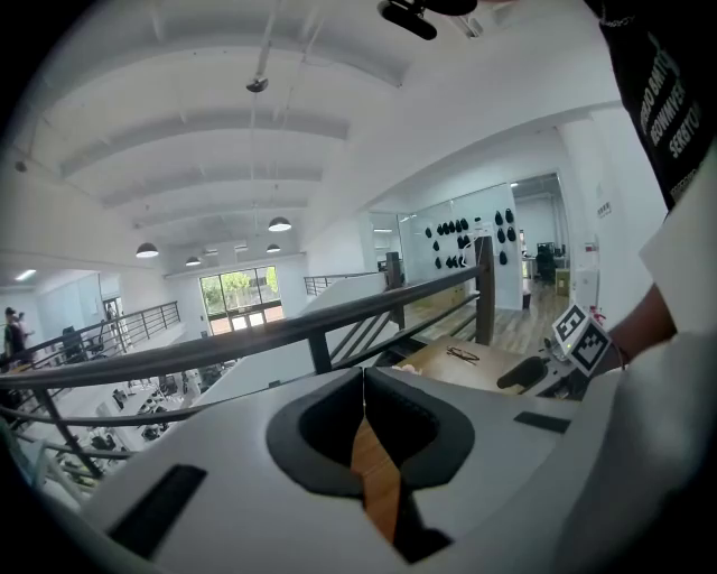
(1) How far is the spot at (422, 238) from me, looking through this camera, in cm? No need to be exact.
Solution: About 407 cm from the camera.
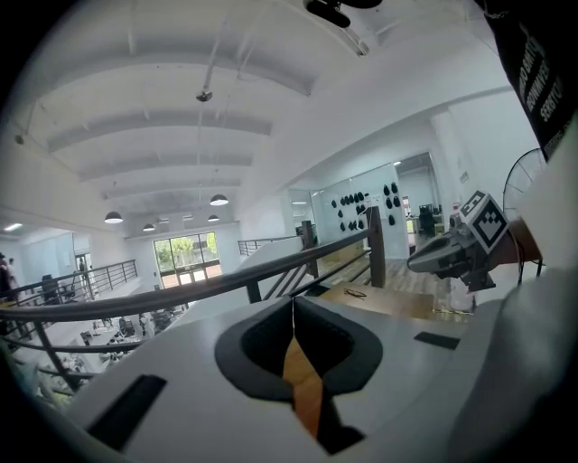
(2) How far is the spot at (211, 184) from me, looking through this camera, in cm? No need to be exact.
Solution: About 466 cm from the camera.
